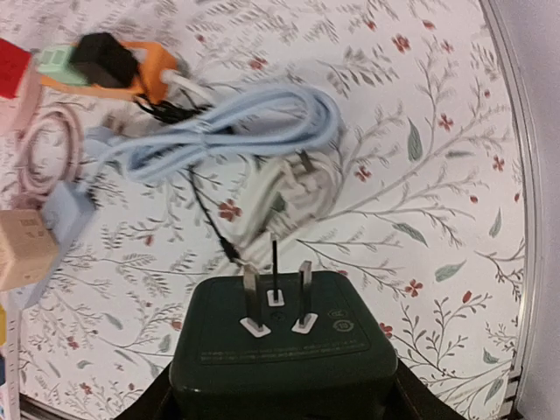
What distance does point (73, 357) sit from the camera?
0.26m

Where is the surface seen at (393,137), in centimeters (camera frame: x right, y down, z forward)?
(9.0, -5.6, 22.3)

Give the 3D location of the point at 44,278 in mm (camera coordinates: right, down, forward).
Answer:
(-258, 77, 248)

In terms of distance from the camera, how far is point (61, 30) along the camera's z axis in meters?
0.26

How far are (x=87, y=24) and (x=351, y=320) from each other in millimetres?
389

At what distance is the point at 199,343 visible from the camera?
67 millimetres

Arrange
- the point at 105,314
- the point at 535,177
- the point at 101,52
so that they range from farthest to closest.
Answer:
the point at 105,314
the point at 535,177
the point at 101,52

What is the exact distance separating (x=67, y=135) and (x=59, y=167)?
0.04 meters

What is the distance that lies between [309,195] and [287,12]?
0.17 metres

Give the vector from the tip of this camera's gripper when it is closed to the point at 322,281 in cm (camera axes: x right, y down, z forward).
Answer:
(1.2, -2.9, 0.2)

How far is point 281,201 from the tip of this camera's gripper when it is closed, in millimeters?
129

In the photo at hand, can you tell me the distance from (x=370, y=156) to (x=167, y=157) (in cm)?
15.5

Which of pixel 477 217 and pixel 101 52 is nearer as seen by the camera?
pixel 101 52

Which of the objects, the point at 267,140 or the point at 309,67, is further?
the point at 309,67

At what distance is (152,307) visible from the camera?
9.70 inches

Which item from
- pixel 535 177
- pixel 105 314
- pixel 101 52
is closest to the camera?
pixel 101 52

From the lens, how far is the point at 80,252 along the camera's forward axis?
25.4cm

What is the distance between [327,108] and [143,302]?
0.748 ft

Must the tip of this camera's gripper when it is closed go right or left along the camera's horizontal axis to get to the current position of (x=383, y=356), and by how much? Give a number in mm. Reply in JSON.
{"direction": "right", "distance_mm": 24}

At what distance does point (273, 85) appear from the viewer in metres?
0.20

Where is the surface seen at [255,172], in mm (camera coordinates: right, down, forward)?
(-20, -28, 231)

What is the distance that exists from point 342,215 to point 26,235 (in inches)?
10.75

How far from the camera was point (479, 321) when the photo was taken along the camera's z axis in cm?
21.7

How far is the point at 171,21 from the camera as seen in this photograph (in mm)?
241

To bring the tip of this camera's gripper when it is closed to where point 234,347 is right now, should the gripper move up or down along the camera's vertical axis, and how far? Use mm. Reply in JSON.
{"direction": "up", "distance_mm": 19}

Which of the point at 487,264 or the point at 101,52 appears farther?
the point at 487,264

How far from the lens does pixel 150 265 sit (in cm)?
24.6
